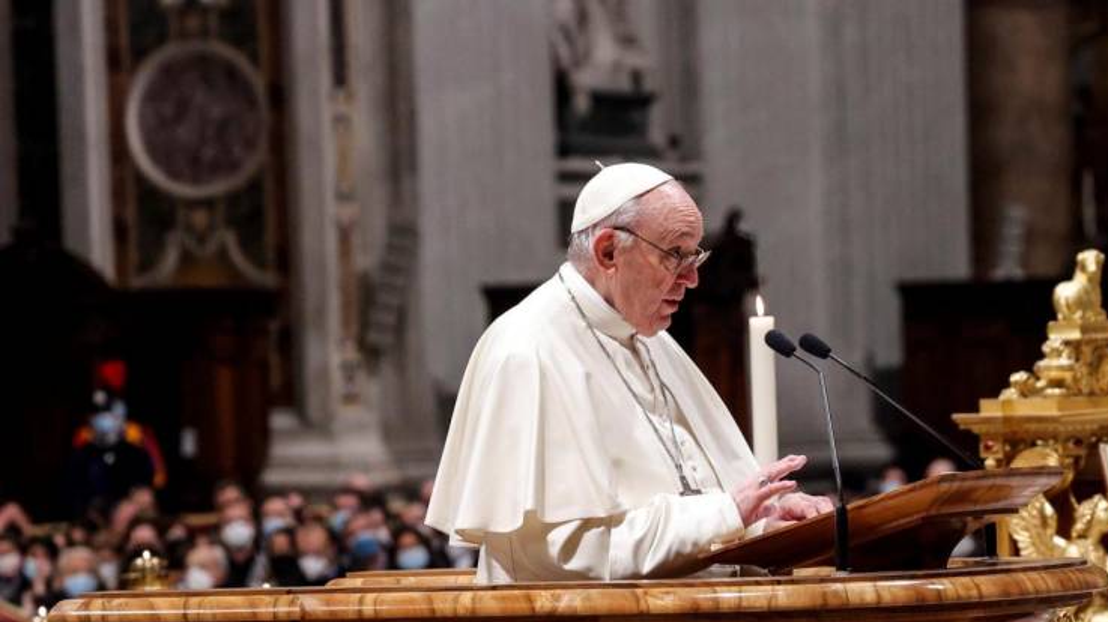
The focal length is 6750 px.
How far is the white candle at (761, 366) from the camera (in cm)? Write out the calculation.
Edges: (759, 292), (765, 462)
Physical span parallel to the image plane ≈ 28.5 cm
Span in pixels = sqrt((765 - 759)^2 + (462 - 292)^2) = 170 px
Distance from the camera = focal length * physical span / span in pixels = 6750 * 28.5 / 170 = 1131.6 cm
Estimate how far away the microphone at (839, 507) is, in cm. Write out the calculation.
Edges: (773, 328), (849, 570)
Physical span parallel to the image plane ≈ 32.0 cm
Span in pixels = sqrt((849 - 773)^2 + (570 - 328)^2) = 254 px
Distance from the camera = focal length * physical span / span in pixels = 6750 * 32.0 / 254 = 850.4 cm
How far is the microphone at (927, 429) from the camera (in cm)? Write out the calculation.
Edges: (799, 335), (980, 466)
Physical span parallel to the image plane ≈ 29.9 cm
Span in pixels = sqrt((980 - 799)^2 + (466 - 335)^2) = 223 px
Distance from the camera = focal length * physical span / span in pixels = 6750 * 29.9 / 223 = 905.0 cm
